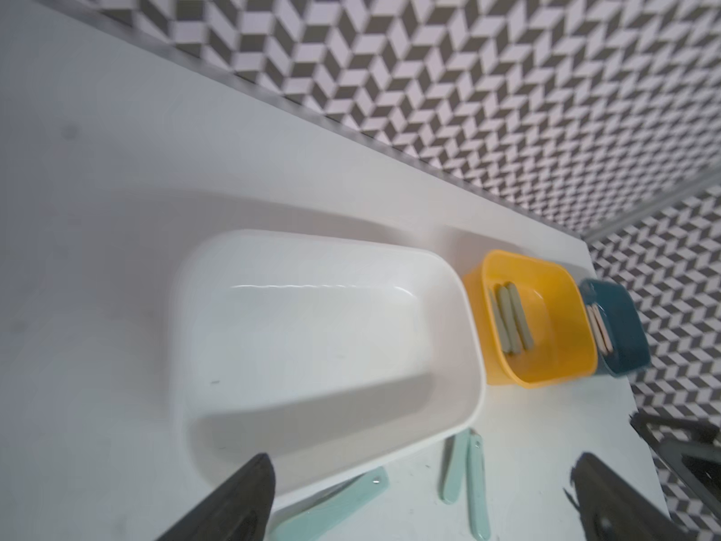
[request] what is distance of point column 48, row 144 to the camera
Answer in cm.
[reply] roughly 26.7 cm
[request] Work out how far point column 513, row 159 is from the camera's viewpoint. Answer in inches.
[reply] roughly 20.2 in
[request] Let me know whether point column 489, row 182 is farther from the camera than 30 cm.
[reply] yes
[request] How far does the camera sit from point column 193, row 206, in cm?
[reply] roughly 29.3 cm
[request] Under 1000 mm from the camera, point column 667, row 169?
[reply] yes
